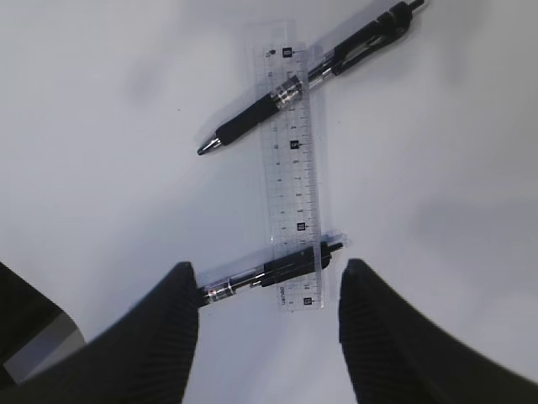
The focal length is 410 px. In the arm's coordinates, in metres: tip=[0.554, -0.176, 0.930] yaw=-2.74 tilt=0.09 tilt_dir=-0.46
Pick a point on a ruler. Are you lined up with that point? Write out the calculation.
Ruler: pixel (287, 135)
Going straight down, the gripper lands at: (275, 154)
Gap right in the image: about 0.006 m
Gap up in the image: about 0.012 m
Image right, in the arm's axes = (cos(yaw), sin(yaw)) = (cos(-2.74), sin(-2.74)) = (-0.920, -0.391)
Image up, in the arm's axes = (-sin(yaw), cos(yaw)) = (0.391, -0.920)
Move = gap right * image right + gap up * image up = 0.006 * (-0.920, -0.391) + 0.012 * (0.391, -0.920) = (-0.001, -0.013) m
Target = tip + move = (0.554, -0.176) + (-0.001, -0.013) = (0.553, -0.189) m
Length of the move = sqrt((-0.001)^2 + (-0.013)^2) = 0.013 m
Lined up (within 0.02 m)? 0.013 < 0.02, so yes
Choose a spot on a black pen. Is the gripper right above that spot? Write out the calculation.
Black pen: pixel (389, 27)
Going straight down, the gripper lands at: (275, 154)
Gap right in the image: about 0.058 m
Gap up in the image: about 0.069 m
Image right, in the arm's axes = (cos(yaw), sin(yaw)) = (cos(-2.74), sin(-2.74)) = (-0.920, -0.391)
Image up, in the arm's axes = (-sin(yaw), cos(yaw)) = (0.391, -0.920)
Move = gap right * image right + gap up * image up = 0.058 * (-0.920, -0.391) + 0.069 * (0.391, -0.920) = (-0.026, -0.086) m
Target = tip + move = (0.554, -0.176) + (-0.026, -0.086) = (0.528, -0.262) m
Length of the move = sqrt((-0.026)^2 + (-0.086)^2) = 0.090 m
Lined up (within 0.02 m)? 0.090 >= 0.02, so no
